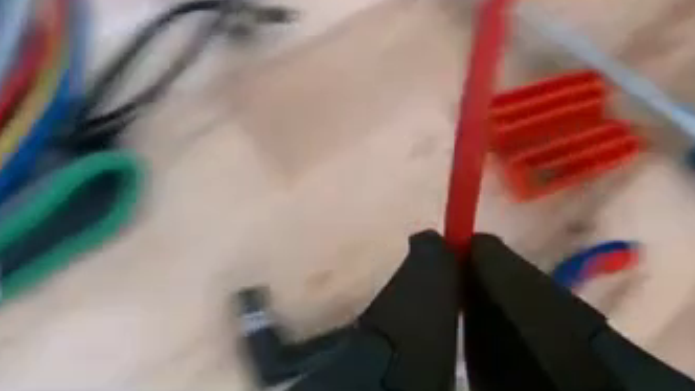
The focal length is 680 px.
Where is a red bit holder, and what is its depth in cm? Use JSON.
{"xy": [559, 143], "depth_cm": 28.7}
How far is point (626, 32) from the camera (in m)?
0.351
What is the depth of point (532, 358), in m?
0.065
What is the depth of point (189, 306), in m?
0.227
